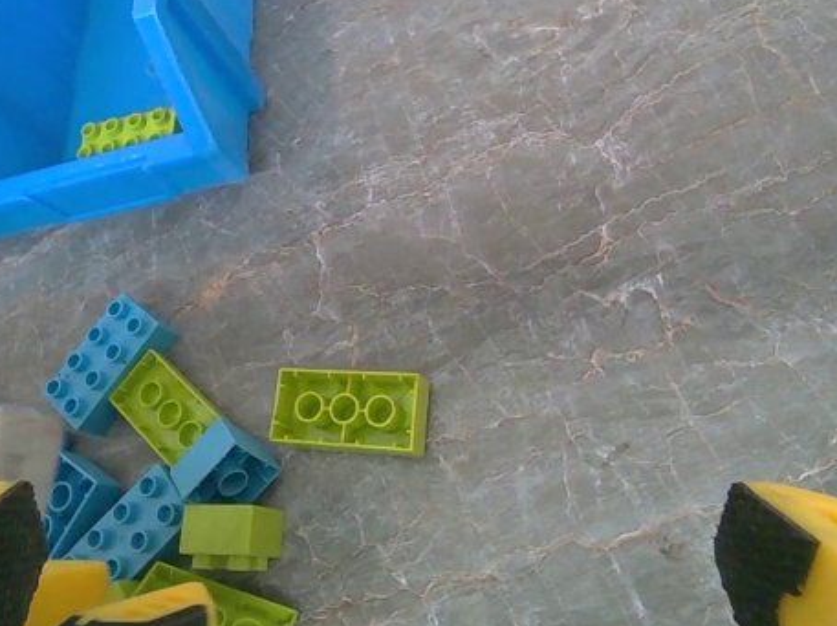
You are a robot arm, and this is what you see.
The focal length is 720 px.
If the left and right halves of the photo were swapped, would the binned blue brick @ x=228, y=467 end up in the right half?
Yes
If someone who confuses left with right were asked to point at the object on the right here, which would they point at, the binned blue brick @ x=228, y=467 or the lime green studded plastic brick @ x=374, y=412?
The binned blue brick
